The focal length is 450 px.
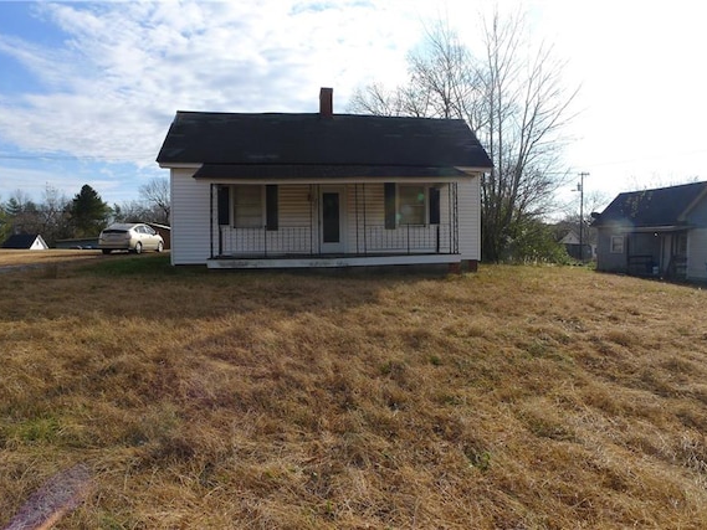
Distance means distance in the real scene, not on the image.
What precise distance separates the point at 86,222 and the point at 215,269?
4885 cm

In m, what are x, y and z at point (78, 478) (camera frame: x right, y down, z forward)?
(-1.84, 1.43, 2.94)

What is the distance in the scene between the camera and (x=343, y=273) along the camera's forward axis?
12.5 metres

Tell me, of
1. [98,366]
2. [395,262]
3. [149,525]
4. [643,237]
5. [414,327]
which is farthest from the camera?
[643,237]

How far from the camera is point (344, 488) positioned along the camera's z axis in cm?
297

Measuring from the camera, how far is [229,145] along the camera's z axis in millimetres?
13623

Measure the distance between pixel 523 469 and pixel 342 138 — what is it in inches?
511

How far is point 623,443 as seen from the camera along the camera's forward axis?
3677mm

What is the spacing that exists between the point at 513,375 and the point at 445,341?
1028 millimetres

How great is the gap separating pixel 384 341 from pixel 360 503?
9.84 ft

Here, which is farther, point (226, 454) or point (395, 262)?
point (395, 262)

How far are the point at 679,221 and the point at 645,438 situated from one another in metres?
25.1

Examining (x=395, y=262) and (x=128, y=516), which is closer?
(x=128, y=516)

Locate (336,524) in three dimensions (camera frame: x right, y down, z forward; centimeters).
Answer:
(-10, 153, 263)

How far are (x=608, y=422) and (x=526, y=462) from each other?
1.22 metres

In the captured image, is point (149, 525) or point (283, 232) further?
point (283, 232)

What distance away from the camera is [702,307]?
31.9ft

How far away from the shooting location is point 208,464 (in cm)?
317

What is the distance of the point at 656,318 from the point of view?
7853 millimetres

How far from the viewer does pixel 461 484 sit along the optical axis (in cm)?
304

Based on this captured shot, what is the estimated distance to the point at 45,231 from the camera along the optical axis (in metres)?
57.5

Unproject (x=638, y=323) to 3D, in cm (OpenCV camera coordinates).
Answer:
(462, 95, 735)

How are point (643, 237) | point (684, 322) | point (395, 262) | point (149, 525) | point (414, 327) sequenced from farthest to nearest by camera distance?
point (643, 237), point (395, 262), point (684, 322), point (414, 327), point (149, 525)
